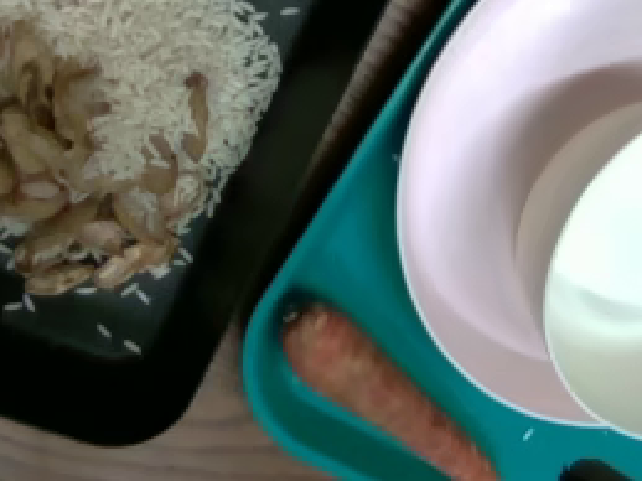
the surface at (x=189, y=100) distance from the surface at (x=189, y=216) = 4.2 centimeters
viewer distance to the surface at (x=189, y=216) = 26.8 centimeters
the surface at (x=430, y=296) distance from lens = 28.6 centimeters
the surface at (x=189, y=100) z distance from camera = 24.5 centimeters
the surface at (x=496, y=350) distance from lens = 30.4 centimeters
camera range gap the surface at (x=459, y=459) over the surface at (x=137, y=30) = 7.1 centimeters
